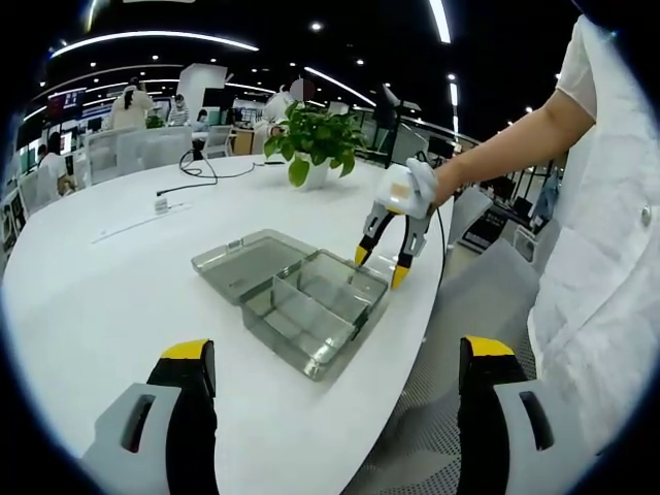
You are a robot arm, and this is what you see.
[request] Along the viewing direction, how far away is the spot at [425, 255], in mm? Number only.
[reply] 503
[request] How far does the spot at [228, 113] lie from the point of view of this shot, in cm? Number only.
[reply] 296.8
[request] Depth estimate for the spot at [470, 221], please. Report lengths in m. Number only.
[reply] 0.992
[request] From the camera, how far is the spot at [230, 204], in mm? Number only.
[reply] 520
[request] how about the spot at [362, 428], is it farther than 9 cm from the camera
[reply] yes
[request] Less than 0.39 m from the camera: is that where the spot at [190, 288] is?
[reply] yes
